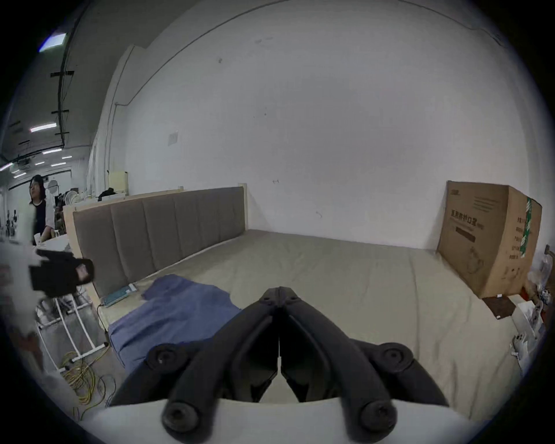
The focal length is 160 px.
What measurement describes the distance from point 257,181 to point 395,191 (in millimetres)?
1000

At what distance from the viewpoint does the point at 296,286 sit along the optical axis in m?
0.582

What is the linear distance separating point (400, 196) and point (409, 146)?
337 mm

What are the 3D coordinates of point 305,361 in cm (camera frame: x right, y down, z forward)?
(1.3, 6.8, 6.0)

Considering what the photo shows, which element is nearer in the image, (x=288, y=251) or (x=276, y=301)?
(x=276, y=301)

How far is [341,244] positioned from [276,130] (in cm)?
91.6

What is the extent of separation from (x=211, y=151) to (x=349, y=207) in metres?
1.278

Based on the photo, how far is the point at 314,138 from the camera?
1001 mm

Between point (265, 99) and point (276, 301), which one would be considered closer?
point (276, 301)

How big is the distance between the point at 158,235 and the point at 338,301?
794 millimetres

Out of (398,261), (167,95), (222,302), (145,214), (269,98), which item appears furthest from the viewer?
(167,95)

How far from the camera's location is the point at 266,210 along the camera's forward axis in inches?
50.07

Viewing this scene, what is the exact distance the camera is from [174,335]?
0.317 m

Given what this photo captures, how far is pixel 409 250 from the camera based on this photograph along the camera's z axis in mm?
837

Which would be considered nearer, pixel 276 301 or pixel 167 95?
pixel 276 301

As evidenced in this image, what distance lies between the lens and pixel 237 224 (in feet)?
3.949

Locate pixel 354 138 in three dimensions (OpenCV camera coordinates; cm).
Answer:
(49.6, -54.0, 89.8)

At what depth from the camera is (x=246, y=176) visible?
128.0cm

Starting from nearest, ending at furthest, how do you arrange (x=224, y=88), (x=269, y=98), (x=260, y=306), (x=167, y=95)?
(x=260, y=306), (x=269, y=98), (x=224, y=88), (x=167, y=95)

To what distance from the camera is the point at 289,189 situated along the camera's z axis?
116.2 cm

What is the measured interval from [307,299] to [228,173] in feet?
3.944

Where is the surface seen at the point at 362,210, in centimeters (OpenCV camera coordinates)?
(55.8, -8.1, 98.6)

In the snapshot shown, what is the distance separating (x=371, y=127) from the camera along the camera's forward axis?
0.830 metres
